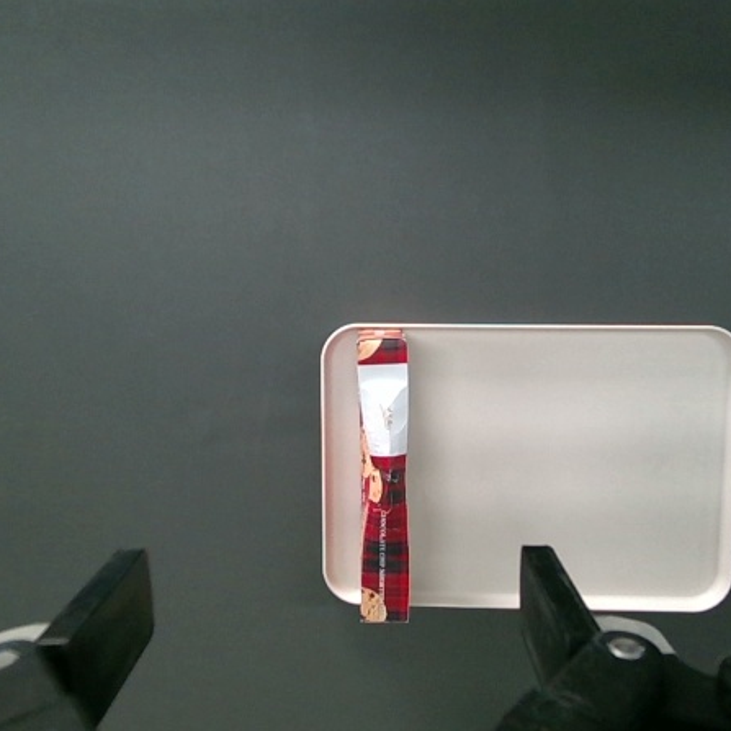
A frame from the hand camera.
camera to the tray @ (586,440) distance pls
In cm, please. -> 55.6
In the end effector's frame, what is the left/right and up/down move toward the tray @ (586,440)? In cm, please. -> right 19.8, then down 9.4
